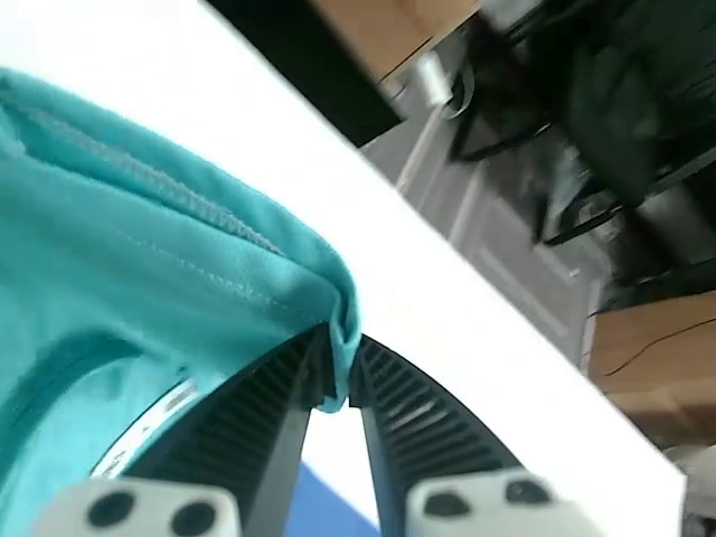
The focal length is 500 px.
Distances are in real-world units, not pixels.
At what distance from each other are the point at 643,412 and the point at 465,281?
1.510m

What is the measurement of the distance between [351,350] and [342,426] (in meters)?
0.164

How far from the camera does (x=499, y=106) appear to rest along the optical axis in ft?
5.859

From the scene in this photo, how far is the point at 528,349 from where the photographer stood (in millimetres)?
395

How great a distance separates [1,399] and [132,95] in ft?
0.525

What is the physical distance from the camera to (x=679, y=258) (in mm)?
2016

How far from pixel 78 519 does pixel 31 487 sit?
0.470ft

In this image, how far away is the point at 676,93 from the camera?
1.537m

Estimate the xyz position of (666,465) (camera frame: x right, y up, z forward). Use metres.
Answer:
(0.270, -0.179, 0.460)

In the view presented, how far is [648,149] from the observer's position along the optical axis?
156.9cm

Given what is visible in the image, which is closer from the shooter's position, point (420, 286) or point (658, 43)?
point (420, 286)

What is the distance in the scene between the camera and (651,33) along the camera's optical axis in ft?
4.766

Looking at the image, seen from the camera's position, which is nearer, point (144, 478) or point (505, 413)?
point (144, 478)

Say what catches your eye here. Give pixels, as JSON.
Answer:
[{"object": "teal shirt", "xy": [124, 247]}]

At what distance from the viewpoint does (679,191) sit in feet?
6.105

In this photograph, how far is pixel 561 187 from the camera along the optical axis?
6.317 feet

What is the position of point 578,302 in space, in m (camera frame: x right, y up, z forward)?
(0.741, -0.119, 1.788)

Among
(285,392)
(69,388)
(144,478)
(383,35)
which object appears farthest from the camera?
(383,35)
